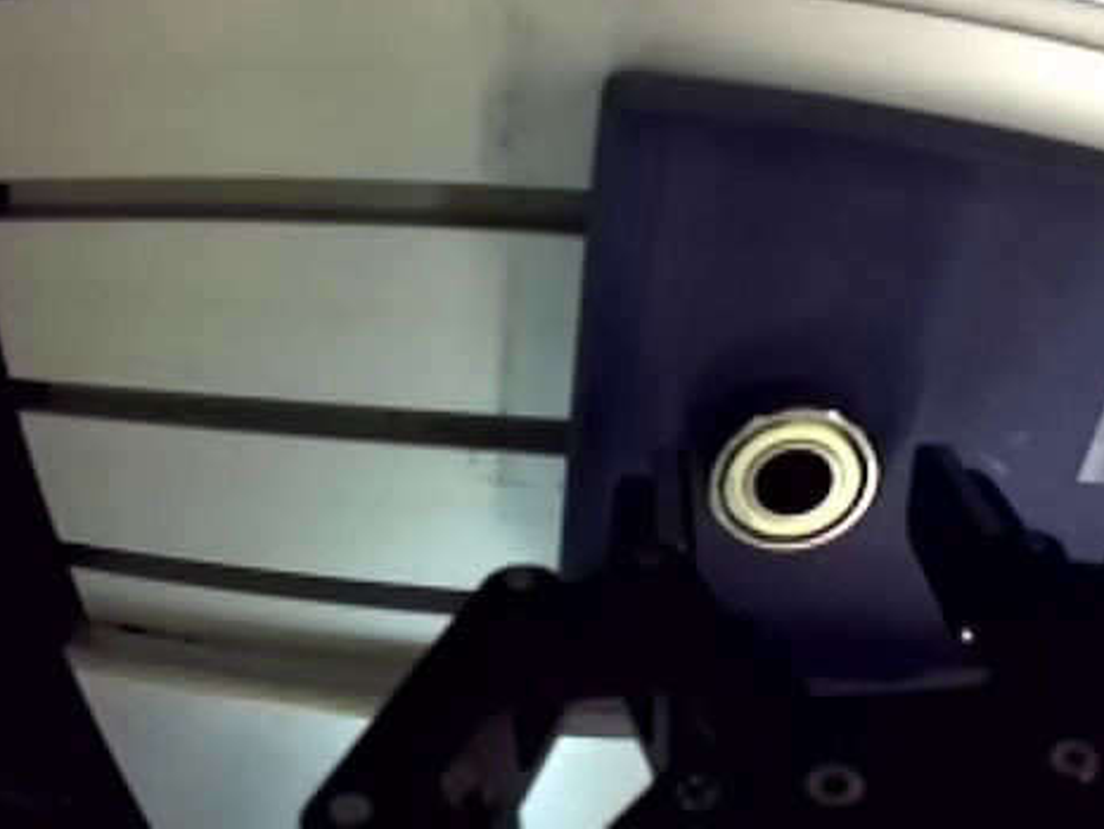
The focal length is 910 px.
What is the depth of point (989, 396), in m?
0.182
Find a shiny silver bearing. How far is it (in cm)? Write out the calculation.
Position in the image: (797, 472)
Edges: (709, 478), (877, 478)
Size in the image = 877 − 709 = 168 px
Actual size ≈ 3.4 cm
Depth = focal length × actual size / size in the image = 910 × 3.4 / 168 = 18.4 cm
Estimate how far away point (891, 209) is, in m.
0.163
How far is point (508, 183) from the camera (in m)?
0.165
